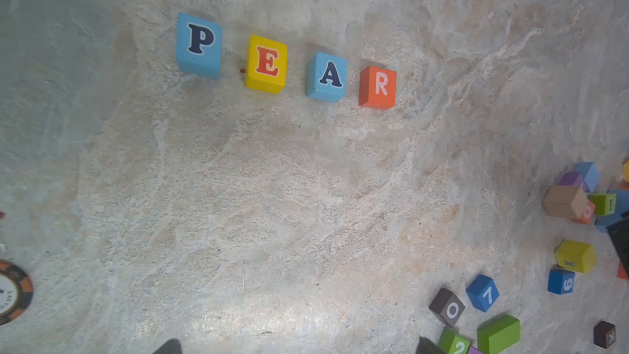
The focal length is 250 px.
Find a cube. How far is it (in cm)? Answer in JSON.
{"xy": [326, 76], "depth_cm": 19.8}
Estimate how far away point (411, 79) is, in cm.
24.6
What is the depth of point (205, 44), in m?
0.166
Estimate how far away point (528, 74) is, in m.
0.302
